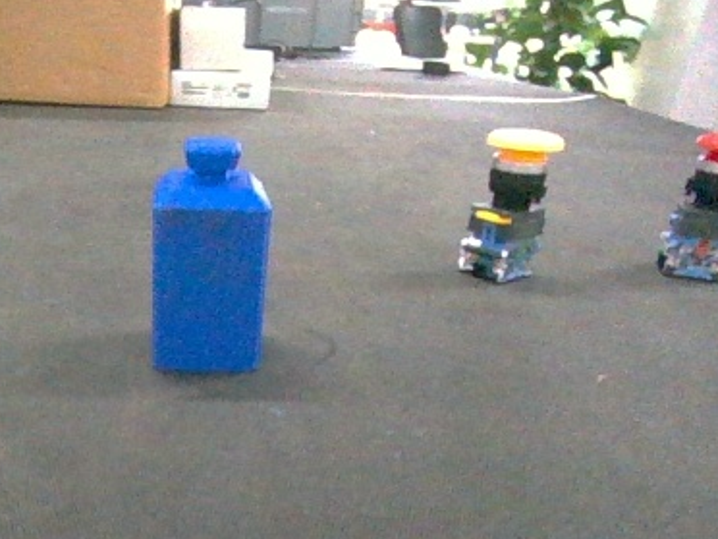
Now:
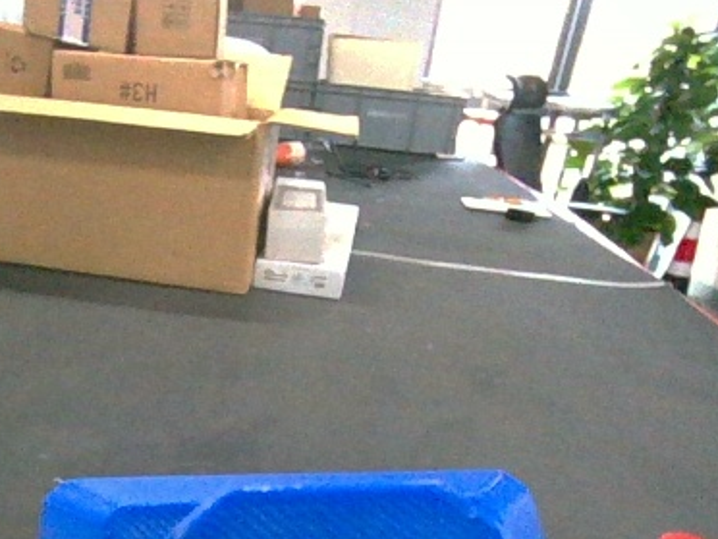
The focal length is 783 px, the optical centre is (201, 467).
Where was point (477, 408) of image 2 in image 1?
[436, 160]
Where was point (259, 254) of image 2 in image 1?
[174, 64]
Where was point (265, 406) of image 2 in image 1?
hidden
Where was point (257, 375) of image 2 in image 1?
hidden
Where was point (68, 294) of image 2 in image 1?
out of view
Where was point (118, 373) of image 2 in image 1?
[26, 151]
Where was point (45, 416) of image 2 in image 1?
out of view
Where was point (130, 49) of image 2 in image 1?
out of view
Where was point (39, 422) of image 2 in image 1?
out of view
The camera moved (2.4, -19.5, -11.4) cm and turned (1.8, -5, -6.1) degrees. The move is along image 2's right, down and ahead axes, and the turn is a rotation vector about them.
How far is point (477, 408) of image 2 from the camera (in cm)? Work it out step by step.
Match in image 1: (436, 160)
Lens distortion: small
Without the rotation = (436, 160) rotated by (-1.8, 5, 6.1) degrees = (541, 209)
Shift in y = 209 − 408 = -199 px
Pixels from centre = 209 − 467 = -258 px
Depth = (focal length × move down − pixels from centre × move ahead) / shift = (783 × (-19.5) − (-258) × (-11.4)) / (-199) = (-15268.5 − 2941.2) / (-199) = -18209.7 / (-199) = 91.5 cm
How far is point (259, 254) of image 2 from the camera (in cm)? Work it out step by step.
Match in image 1: (174, 64)
Lens distortion: small
Without the rotation = (174, 64) rotated by (-1.8, 5, 6.1) degrees = (283, 96)
Shift in y = 96 − 254 = -158 px
Pixels from centre = 96 − 467 = -371 px
Depth = (focal length × move down − pixels from centre × move ahead) / shift = (783 × (-19.5) − (-371) × (-11.4)) / (-158) = (-15268.5 − 4229.4) / (-158) = -19497.9 / (-158) = 123.4 cm
